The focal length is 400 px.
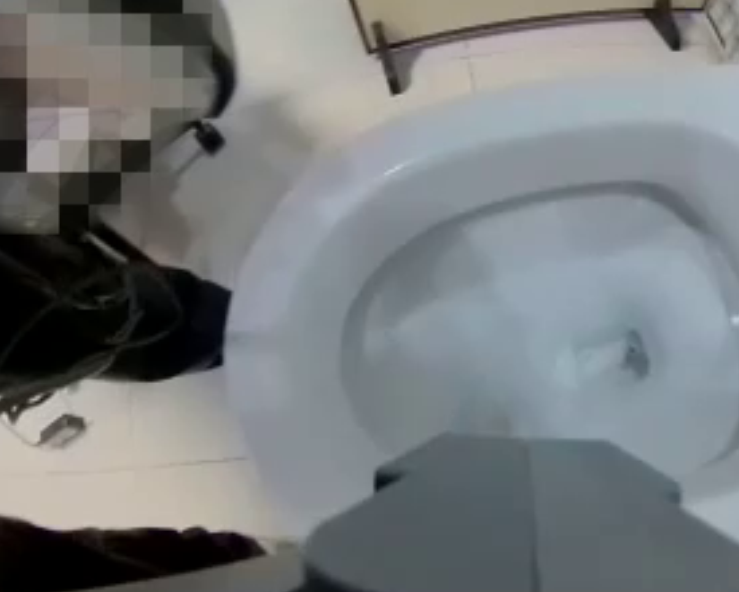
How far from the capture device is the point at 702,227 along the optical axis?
11.56 inches

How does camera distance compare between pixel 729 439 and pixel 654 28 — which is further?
pixel 654 28

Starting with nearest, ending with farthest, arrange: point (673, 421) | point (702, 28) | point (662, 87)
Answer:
point (662, 87) < point (673, 421) < point (702, 28)

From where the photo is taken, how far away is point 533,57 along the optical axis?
0.818m

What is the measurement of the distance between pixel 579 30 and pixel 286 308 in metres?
1.002

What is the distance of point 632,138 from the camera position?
0.816ft

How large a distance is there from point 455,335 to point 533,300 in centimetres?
9.3

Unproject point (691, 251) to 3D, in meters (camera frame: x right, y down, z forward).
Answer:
(0.310, -0.051, 0.313)

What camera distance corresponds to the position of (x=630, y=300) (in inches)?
15.24

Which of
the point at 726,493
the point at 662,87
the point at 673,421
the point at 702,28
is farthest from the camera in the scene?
the point at 702,28

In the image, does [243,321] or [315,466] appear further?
[243,321]

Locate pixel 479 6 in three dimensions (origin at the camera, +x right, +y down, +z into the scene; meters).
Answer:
(0.207, -0.670, 0.814)

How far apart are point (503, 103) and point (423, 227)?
0.114 m

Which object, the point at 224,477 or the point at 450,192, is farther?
the point at 224,477

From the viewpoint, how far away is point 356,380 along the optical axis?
35.4 centimetres

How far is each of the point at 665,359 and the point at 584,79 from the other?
304 millimetres

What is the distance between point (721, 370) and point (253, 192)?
91.1 centimetres

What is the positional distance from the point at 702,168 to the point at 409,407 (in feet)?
1.125

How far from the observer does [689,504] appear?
0.496 ft

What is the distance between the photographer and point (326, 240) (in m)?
0.282

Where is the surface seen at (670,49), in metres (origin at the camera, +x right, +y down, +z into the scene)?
(0.669, -0.627, 0.717)

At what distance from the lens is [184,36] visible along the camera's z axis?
12.8 centimetres

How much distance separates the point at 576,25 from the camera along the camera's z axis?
0.816m
